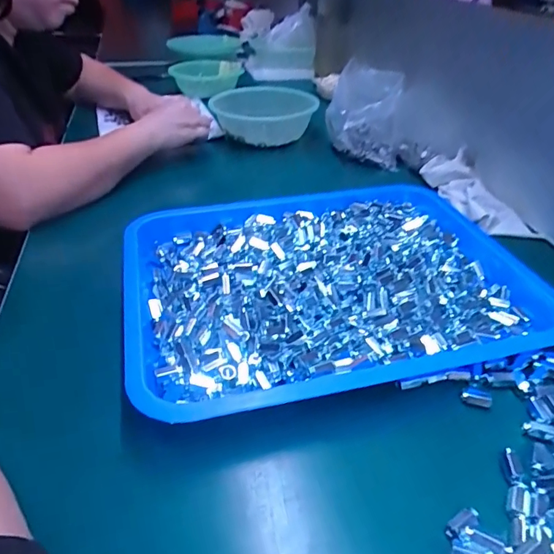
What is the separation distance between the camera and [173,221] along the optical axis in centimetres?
54.5

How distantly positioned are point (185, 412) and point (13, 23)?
66.7 centimetres

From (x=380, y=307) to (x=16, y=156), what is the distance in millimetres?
445

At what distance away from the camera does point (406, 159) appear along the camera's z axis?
0.749 m

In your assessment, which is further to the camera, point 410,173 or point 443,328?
point 410,173

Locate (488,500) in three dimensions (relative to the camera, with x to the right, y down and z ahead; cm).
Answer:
(13.6, 14.4, 30.2)

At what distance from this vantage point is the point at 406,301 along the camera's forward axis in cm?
43.4

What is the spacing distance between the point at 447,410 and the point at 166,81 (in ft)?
3.414

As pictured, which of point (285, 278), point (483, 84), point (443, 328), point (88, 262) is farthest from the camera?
point (483, 84)

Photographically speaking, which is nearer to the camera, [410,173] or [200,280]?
[200,280]

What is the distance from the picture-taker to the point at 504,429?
1.142 ft

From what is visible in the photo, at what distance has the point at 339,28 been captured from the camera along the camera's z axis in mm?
1138

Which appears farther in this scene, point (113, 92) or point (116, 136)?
point (113, 92)

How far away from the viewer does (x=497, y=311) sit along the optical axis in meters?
0.431

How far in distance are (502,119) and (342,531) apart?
67.8cm

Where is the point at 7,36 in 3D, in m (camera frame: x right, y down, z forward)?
(-0.423, -0.378, 0.735)

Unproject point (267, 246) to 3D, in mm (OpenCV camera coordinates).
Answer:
(-10, -32, 488)

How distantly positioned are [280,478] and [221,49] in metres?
1.304

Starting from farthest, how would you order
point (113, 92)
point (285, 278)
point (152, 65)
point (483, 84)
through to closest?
point (152, 65)
point (113, 92)
point (483, 84)
point (285, 278)

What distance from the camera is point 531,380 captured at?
383 mm

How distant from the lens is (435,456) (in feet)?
1.089

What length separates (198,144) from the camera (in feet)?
2.594
